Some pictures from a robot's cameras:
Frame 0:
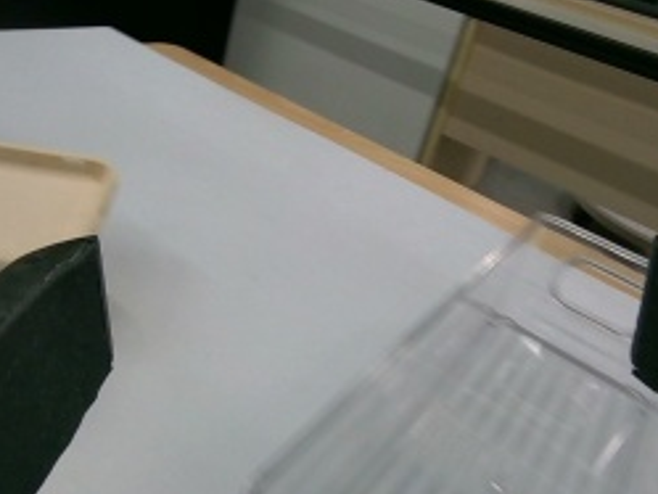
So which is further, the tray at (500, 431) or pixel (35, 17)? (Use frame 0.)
pixel (35, 17)
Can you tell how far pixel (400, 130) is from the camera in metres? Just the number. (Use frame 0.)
1.639
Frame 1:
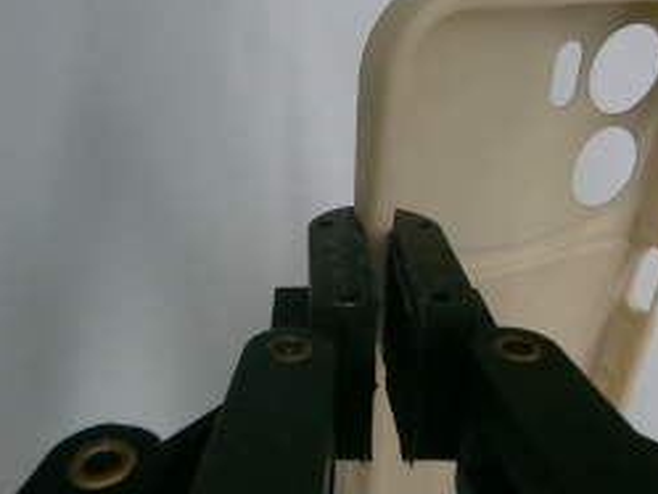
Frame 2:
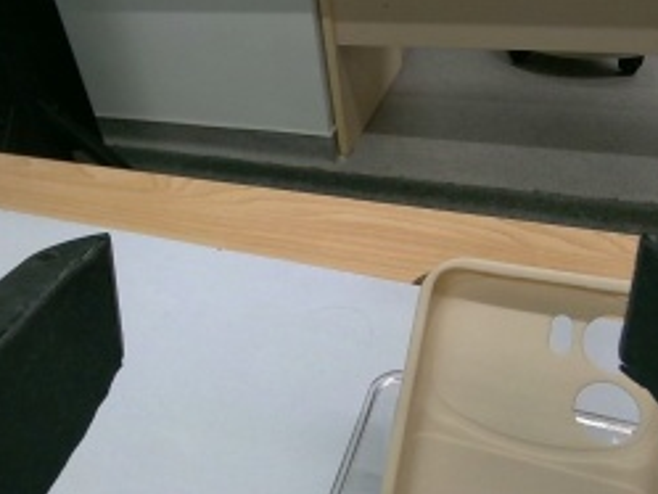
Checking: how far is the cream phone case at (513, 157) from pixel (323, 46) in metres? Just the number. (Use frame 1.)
0.150
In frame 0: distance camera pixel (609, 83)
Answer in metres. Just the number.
1.308
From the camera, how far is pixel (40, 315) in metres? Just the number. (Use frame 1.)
0.162
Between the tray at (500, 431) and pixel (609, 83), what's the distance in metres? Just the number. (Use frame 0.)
1.267
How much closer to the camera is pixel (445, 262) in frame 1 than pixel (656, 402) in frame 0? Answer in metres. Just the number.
0.233
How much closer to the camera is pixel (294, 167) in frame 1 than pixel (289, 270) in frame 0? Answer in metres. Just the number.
0.119
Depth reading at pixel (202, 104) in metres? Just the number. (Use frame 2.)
1.657
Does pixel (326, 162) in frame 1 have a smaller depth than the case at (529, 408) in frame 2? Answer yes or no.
no
